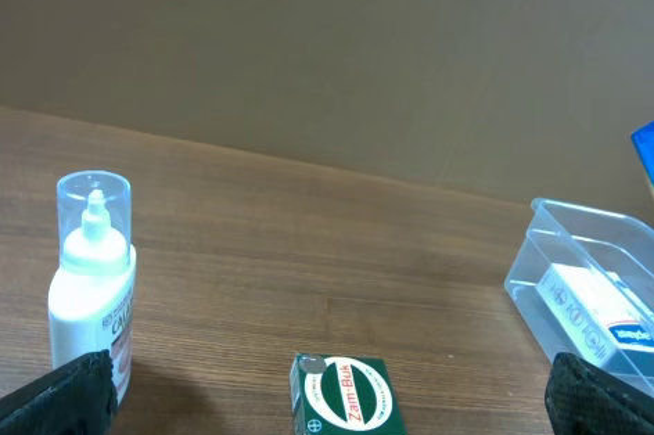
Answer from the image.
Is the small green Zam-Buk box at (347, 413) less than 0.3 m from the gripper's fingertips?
Yes

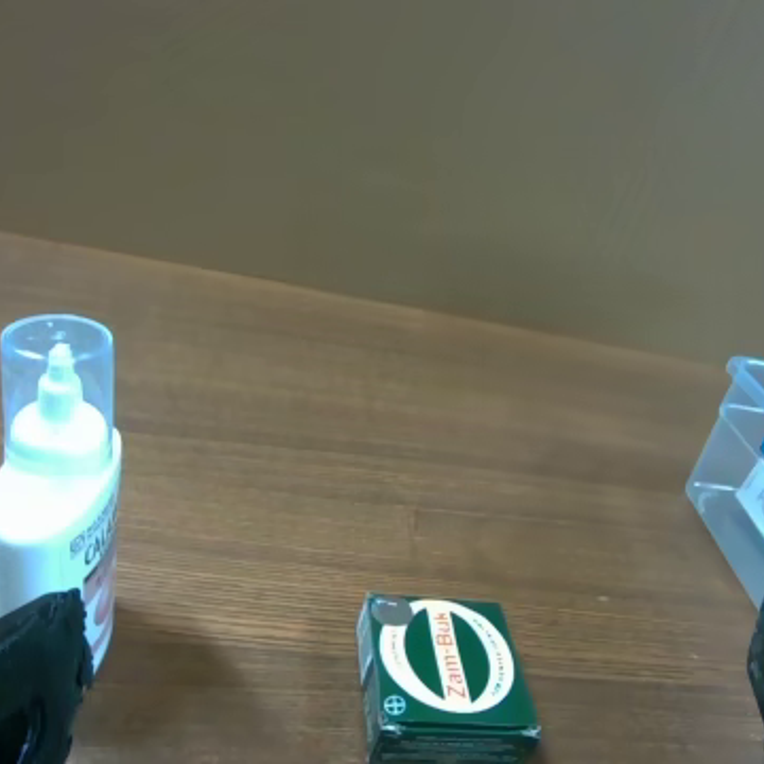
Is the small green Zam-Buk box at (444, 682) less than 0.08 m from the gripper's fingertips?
No

